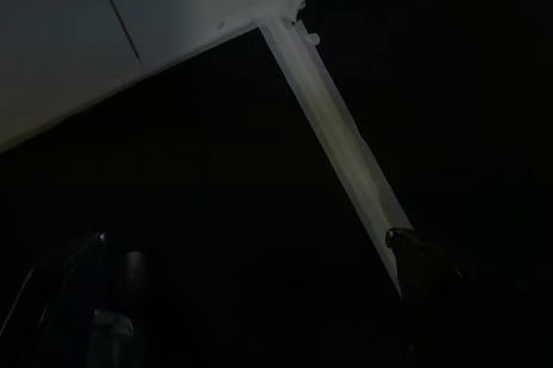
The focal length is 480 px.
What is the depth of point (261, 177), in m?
0.692
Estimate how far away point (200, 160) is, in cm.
69.1
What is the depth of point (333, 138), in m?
0.697
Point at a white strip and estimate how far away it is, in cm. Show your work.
Pixel: (354, 163)
Opposite edges: (329, 157), (362, 140)
Size in the image = √((362 - 329)² + (157 - 140)²) = 37 px
Real size ≈ 5.7 cm
Distance from the camera = focal length × real size / size in the image = 480 × 5.7 / 37 = 73.9 cm
